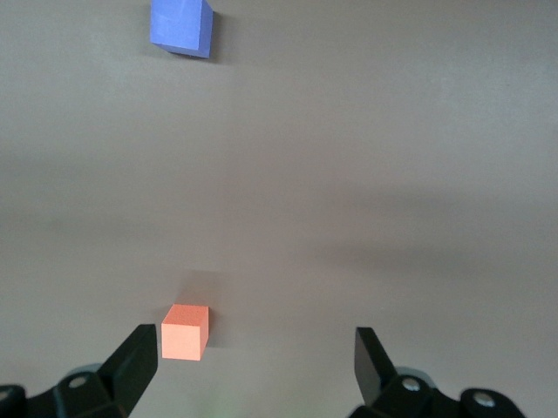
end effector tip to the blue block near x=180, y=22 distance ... 39 cm
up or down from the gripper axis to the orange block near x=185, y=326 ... down
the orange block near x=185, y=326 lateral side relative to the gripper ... left
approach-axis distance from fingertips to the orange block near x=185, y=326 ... 34 cm
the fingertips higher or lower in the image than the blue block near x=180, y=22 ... lower
